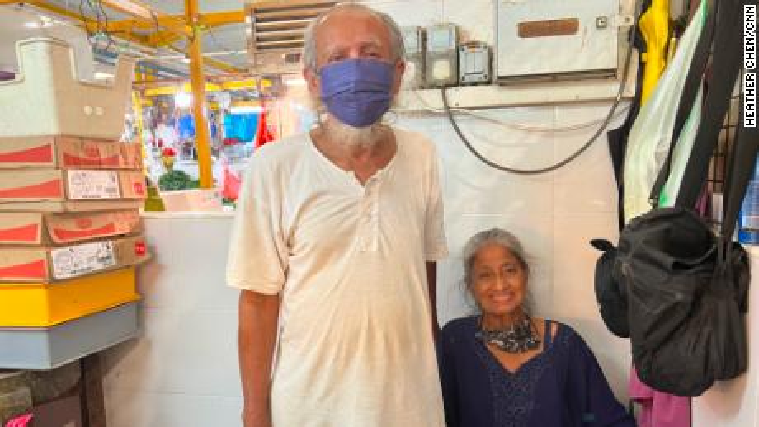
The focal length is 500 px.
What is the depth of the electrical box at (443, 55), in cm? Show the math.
Edges: (441, 23), (441, 87)
Physical size ≈ 21.5 cm
Size in the image = 87 - 23 = 64 px
Depth = focal length × physical size / size in the image = 500 × 21.5 / 64 = 168.0 cm
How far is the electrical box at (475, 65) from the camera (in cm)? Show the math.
Edges: (475, 41), (475, 85)
Physical size ≈ 14.7 cm
Size in the image = 85 - 41 = 44 px
Depth = focal length × physical size / size in the image = 500 × 14.7 / 44 = 167.0 cm
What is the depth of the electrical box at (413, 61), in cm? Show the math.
Edges: (412, 25), (415, 89)
Physical size ≈ 21.8 cm
Size in the image = √((415 - 412)² + (89 - 25)²) = 64 px
Depth = focal length × physical size / size in the image = 500 × 21.8 / 64 = 170.3 cm
